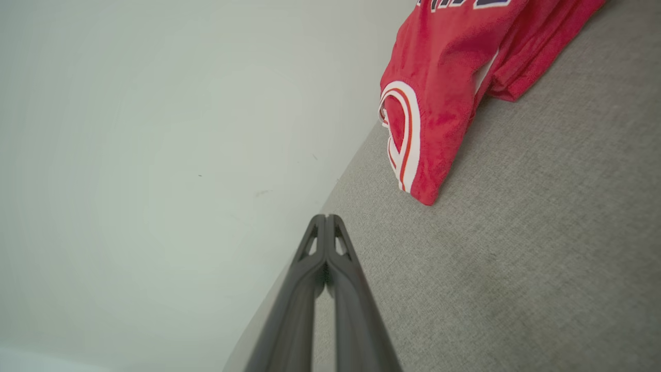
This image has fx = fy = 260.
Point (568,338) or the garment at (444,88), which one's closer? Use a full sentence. Between point (568,338) and the garment at (444,88), the nearer to the camera turns out to be point (568,338).
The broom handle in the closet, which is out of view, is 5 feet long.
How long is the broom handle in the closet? 5 feet
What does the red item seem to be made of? Fabric
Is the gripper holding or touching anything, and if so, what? No, it isn't holding anything.
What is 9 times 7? 63
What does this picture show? A red jersey with white trim lies on a grey surface next to a pale wall, with a dark gripper pointing in from the bottom edge.
